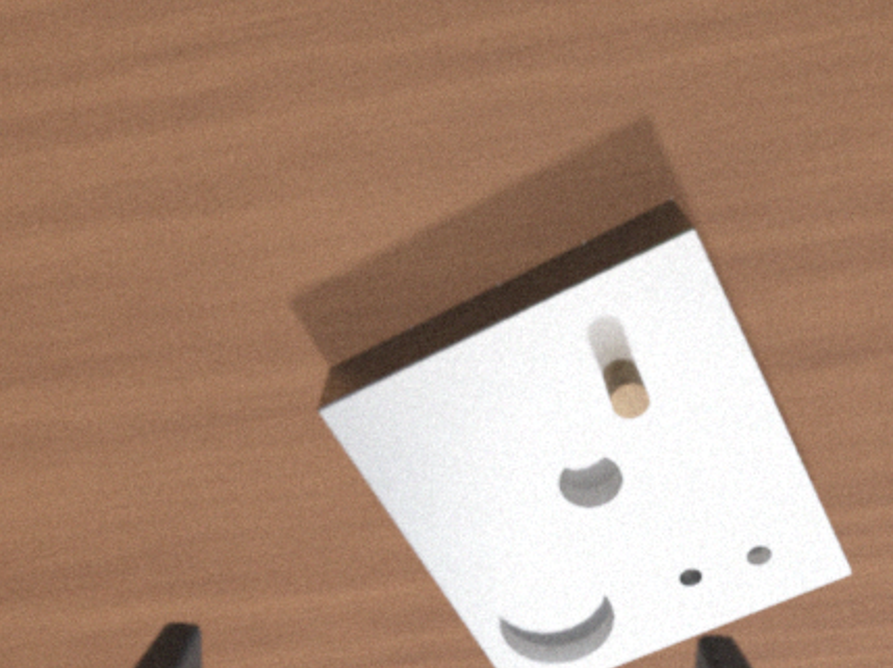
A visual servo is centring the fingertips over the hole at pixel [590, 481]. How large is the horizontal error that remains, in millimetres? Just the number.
40
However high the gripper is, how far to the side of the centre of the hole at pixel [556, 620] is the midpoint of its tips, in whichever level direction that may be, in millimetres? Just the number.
71
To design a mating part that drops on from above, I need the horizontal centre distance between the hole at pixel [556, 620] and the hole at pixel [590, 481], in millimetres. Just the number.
43
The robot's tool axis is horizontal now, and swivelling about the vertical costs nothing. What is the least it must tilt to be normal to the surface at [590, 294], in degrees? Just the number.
89
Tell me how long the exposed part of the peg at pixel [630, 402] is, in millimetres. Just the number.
12
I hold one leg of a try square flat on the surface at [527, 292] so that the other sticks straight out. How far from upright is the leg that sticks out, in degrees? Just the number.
90
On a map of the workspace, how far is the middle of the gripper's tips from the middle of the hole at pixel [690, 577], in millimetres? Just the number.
79
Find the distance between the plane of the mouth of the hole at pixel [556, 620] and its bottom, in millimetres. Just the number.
7
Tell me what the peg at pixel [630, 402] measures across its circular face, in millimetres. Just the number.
9
